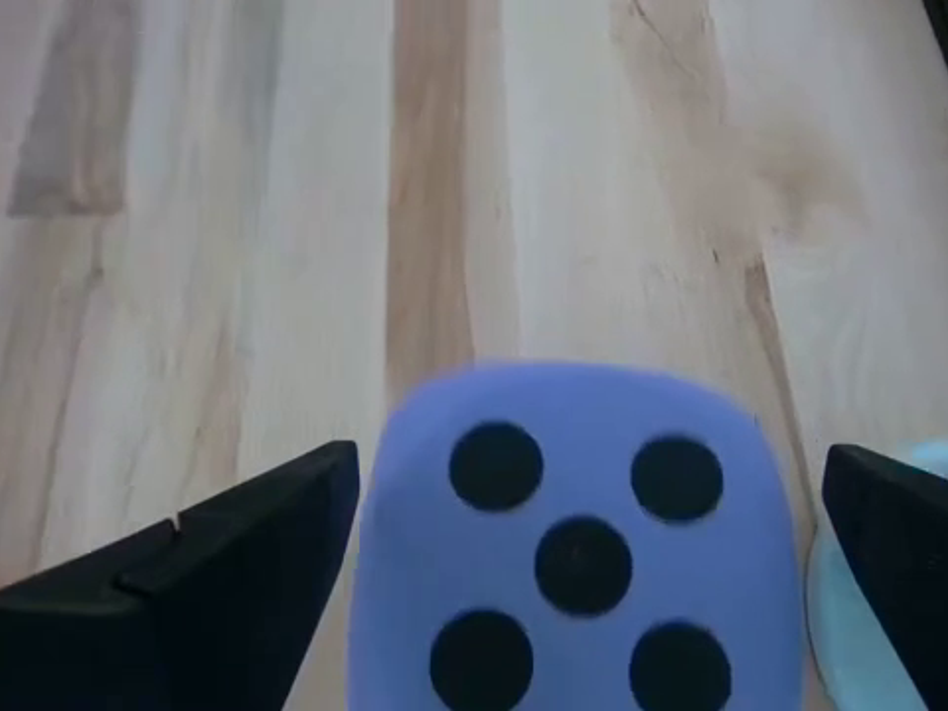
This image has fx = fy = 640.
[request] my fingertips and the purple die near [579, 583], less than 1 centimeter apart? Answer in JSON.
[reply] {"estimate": false}
